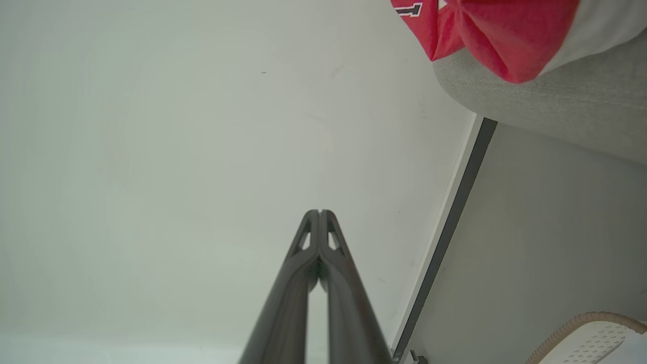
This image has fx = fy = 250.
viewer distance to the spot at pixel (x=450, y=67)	29.9 centimeters
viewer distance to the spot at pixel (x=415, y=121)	60.4 centimeters
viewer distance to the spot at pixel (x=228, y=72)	54.1 centimeters
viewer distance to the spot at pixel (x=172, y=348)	94.5 centimeters
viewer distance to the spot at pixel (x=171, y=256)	75.5 centimeters
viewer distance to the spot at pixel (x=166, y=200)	67.2 centimeters
